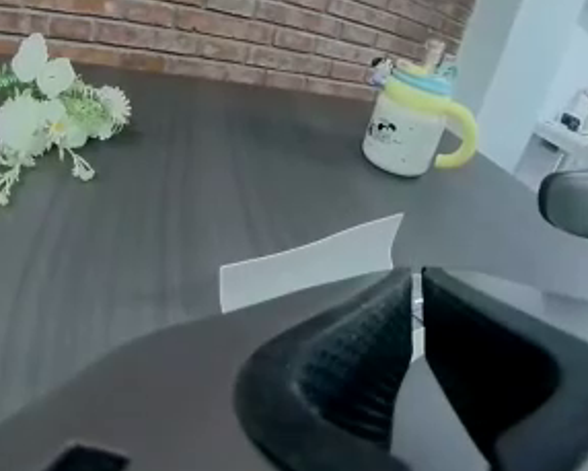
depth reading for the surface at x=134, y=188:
13 in
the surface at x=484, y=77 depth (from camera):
30 in
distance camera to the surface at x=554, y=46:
27 in
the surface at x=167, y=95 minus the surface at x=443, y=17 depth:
-9 in
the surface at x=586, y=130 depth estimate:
48 in
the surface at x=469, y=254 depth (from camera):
13 in
